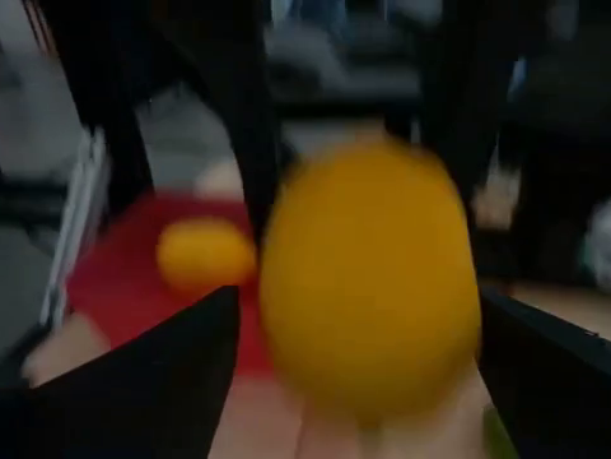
Estimate how far the red basket at (112, 306) lies from point (250, 41) in the physical scene. Measure in inches. Number only.
8.2

How much distance separates the camera from point (439, 329)? Measure in inches. Number only.
3.3

Which is closer to the camera if you compare the red basket at (112, 306) and point (228, 79)?
point (228, 79)

Is point (49, 131) in front of point (250, 41), as seen from the camera? Reply YES or NO.
NO

distance camera point (498, 80)
Measure in inches. Number only.
3.7

Tell me how far into the scene point (382, 222) sits, measured from the camera. Measure in inches. Number only.
3.5

Tell me the distance from the camera to point (173, 244). Measure in inches. Number only.
10.3

